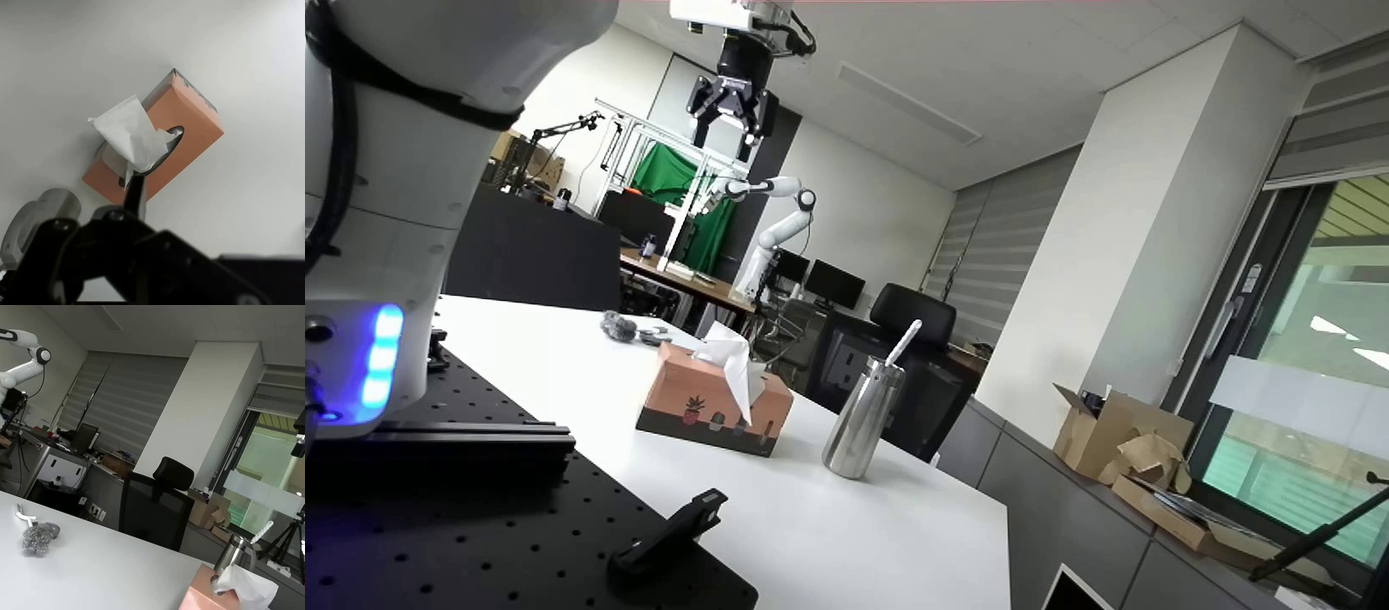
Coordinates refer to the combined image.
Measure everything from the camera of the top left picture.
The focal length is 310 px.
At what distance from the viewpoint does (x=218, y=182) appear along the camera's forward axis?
0.683 meters

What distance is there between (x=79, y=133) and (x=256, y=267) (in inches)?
23.35

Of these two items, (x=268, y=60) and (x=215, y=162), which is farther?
(x=215, y=162)

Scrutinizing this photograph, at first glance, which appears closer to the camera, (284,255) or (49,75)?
(49,75)

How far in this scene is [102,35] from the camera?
0.560 metres

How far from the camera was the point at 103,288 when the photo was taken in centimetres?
85.7

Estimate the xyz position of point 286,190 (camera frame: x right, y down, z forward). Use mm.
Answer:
(303, 85, 681)

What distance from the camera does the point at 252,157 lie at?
2.129 ft

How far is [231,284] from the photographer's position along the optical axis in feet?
0.239

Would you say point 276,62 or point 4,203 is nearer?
point 276,62

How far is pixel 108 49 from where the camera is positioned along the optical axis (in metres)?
0.571

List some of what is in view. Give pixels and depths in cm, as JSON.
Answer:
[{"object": "box", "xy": [196, 122], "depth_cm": 49.0}]

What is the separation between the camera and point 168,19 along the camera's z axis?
21.28 inches

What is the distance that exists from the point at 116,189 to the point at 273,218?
1.294ft

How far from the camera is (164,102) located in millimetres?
479

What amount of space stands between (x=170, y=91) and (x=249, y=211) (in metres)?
0.391

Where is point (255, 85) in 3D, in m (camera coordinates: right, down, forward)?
(0.196, -0.128, 0.581)

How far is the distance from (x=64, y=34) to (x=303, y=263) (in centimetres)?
56.9
